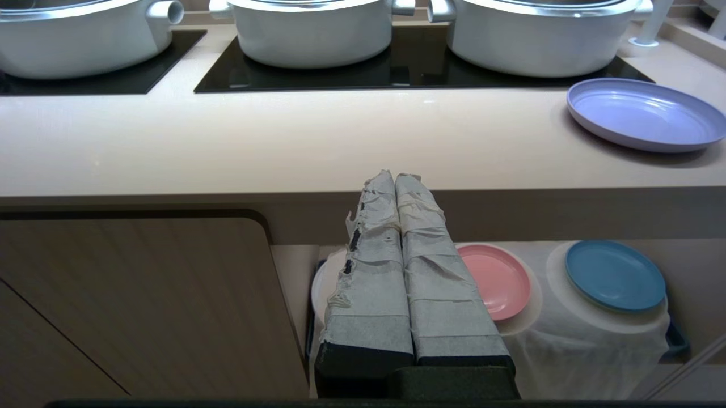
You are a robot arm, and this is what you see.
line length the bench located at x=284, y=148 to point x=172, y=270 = 9.2 inches
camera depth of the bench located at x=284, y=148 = 19.8 inches
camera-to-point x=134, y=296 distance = 22.2 inches
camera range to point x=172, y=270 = 20.4 inches
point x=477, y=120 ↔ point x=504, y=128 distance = 1.7 inches
